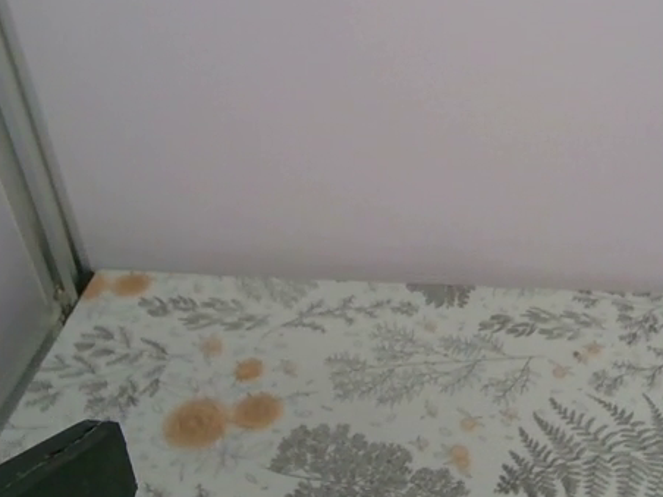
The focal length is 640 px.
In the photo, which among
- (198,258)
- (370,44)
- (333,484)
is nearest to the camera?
(333,484)

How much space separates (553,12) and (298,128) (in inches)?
7.94

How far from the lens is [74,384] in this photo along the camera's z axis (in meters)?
0.47

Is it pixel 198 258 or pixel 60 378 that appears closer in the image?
pixel 60 378

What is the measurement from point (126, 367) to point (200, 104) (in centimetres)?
19.9

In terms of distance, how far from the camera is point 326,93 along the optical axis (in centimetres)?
46.3

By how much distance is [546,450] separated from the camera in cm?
41.7

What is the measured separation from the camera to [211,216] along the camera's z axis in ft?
1.79

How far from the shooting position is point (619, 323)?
50.7cm

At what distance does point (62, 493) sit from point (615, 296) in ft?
1.73

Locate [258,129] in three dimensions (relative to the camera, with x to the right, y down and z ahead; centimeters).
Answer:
(-5.3, -9.0, 48.9)

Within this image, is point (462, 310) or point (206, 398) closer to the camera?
point (206, 398)

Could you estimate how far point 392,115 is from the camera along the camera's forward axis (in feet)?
1.53

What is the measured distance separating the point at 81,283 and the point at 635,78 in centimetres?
49.6

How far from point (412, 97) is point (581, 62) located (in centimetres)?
12.2

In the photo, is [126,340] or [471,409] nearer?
[471,409]

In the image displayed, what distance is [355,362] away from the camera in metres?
0.48

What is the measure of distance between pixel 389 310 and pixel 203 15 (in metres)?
0.26

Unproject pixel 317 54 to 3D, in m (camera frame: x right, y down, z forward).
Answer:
(-0.009, -0.136, 0.445)

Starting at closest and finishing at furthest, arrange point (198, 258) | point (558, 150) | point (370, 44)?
point (370, 44) < point (558, 150) < point (198, 258)

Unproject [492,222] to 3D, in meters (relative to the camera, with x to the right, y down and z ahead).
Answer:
(0.134, -0.022, 0.516)

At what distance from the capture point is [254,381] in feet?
1.55

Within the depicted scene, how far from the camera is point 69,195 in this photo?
55.1cm
